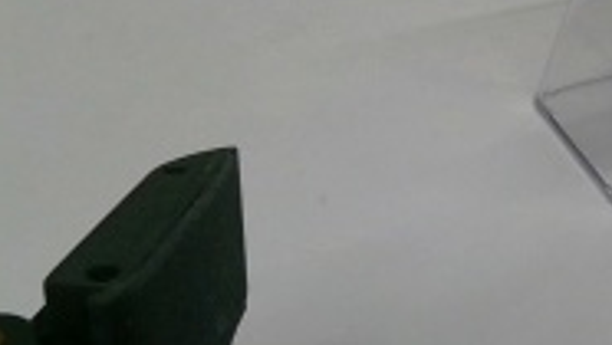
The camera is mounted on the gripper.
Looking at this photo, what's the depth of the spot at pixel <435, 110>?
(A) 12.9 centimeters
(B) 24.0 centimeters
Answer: B
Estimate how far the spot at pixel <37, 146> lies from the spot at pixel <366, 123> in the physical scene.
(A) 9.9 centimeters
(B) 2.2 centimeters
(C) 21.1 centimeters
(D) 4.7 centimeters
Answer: A
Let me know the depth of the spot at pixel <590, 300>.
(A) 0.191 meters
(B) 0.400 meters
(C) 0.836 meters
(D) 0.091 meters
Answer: A
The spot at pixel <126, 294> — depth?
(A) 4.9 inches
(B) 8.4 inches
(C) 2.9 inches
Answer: C
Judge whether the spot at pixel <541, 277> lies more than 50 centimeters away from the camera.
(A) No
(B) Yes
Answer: A
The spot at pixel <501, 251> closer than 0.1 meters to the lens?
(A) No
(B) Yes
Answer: A
